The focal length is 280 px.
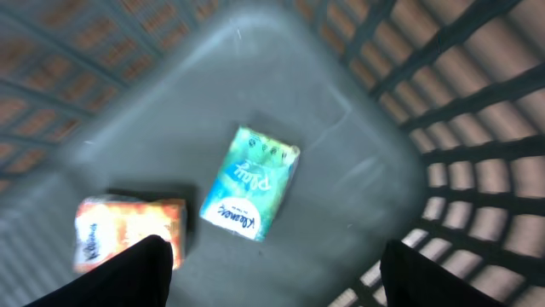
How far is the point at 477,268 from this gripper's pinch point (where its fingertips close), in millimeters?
125

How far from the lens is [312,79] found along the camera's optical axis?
23.6 cm

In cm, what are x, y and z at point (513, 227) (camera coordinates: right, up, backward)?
(12.6, -3.8, -14.4)

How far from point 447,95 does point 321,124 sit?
0.318 feet

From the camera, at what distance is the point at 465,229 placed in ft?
0.556

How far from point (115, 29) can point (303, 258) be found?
0.216m

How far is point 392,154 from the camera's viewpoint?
231 mm

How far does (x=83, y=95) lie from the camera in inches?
8.03

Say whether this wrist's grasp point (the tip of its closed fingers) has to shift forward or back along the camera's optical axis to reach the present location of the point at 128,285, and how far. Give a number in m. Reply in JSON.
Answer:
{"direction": "back", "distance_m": 0.023}

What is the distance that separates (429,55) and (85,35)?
0.201m

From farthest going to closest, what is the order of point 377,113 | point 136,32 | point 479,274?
point 377,113
point 136,32
point 479,274

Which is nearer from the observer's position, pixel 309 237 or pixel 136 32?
pixel 136 32

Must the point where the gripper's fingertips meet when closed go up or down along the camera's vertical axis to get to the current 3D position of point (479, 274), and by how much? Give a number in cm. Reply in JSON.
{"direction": "down", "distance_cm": 2.9}

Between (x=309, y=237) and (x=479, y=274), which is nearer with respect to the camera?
(x=479, y=274)

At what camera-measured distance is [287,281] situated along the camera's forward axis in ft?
0.750

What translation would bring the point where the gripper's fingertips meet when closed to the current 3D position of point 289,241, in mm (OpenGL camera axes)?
(14, -39, -135)

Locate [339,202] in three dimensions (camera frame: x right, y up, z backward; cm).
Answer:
(5.5, -4.0, -23.1)

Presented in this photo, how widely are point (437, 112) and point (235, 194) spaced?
14.7 cm

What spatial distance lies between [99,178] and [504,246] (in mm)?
284

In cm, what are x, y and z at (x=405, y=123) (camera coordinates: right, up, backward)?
(10.0, 2.4, -21.0)

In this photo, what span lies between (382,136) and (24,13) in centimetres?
24.1

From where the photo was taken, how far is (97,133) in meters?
0.234

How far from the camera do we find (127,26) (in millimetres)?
179

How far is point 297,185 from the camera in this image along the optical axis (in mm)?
232

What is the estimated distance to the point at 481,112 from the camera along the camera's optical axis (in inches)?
5.81

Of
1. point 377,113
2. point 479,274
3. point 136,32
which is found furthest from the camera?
point 377,113

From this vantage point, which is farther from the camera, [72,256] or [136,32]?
[72,256]
